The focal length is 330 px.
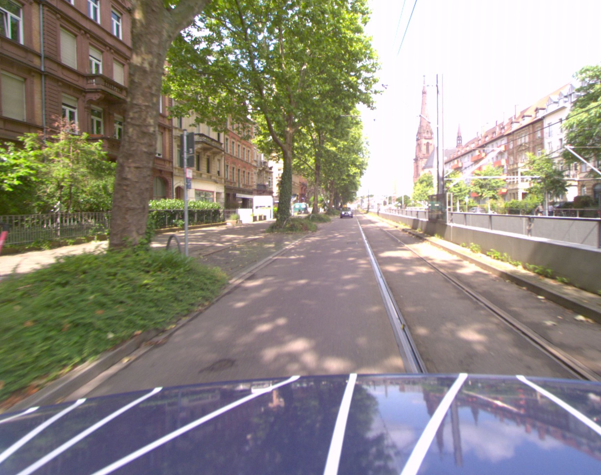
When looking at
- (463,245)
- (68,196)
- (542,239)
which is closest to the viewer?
(463,245)

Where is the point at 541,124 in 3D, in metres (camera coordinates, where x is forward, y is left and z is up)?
(44.96, -38.54, 17.92)

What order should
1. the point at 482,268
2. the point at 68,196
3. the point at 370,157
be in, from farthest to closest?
the point at 370,157
the point at 68,196
the point at 482,268

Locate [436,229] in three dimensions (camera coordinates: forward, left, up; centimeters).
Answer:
(1322, -589, 31)

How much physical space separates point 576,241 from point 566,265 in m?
14.0

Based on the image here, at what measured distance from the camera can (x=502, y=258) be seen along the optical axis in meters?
7.17

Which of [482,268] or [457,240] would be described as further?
[457,240]

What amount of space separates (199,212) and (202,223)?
888 millimetres

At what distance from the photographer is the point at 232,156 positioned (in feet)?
148

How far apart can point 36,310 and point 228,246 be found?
9.05 m

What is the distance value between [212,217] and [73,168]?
11.8 metres

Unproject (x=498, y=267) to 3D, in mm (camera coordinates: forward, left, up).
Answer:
(7105, -4714, -733)

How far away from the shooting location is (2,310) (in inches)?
183

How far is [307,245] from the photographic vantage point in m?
14.4

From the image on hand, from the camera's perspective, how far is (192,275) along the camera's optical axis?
639cm

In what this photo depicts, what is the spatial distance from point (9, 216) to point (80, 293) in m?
9.01

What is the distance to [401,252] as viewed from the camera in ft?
36.7

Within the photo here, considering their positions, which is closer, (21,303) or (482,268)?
(21,303)

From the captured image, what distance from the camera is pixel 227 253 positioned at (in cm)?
1204

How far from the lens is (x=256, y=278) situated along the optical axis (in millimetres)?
8183

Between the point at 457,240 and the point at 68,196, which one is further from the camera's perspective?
the point at 68,196

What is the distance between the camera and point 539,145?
151ft

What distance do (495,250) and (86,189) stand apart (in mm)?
17378
